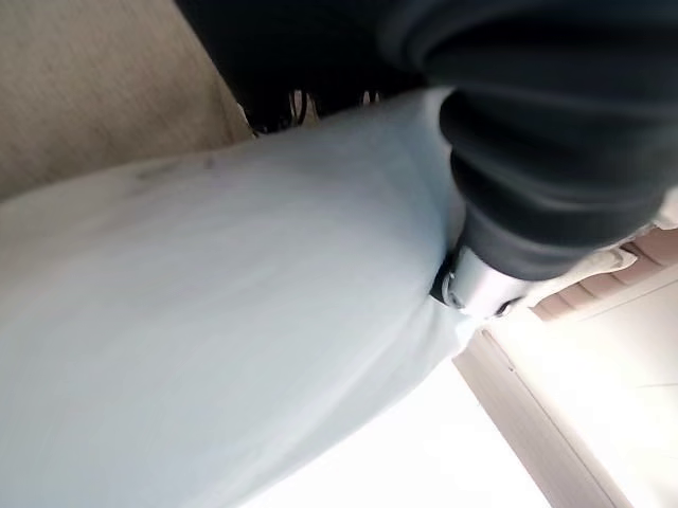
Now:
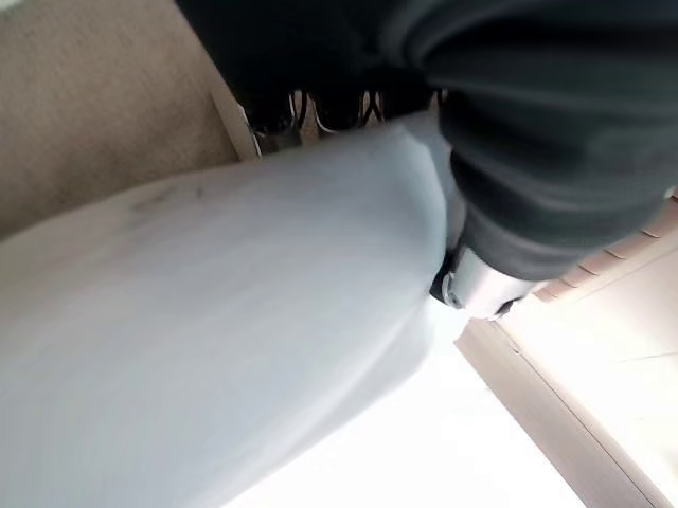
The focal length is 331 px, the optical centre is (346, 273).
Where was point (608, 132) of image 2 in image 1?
moved
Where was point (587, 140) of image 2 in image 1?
moved
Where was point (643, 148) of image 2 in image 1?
moved
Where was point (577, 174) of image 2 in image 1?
moved
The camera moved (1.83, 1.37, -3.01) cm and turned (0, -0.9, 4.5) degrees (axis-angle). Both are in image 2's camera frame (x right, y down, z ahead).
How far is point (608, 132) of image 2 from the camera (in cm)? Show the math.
Same point in image 1: it moved, so can't triangulate
Depth by eye ≈ 12.5 cm
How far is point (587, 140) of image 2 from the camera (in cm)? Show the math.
Same point in image 1: it moved, so can't triangulate
Depth by eye ≈ 13.0 cm
